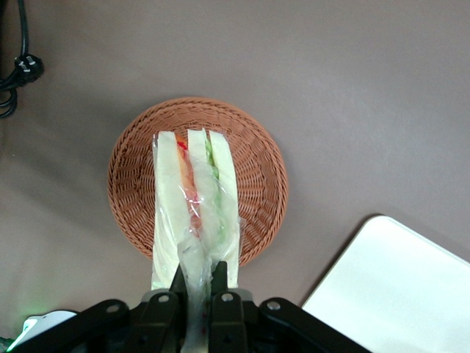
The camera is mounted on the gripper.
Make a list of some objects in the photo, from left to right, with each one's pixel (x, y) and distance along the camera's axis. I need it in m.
black power cable: [29, 68]; 0.457 m
brown wicker basket: [261, 176]; 0.487 m
white tray: [393, 289]; 0.535 m

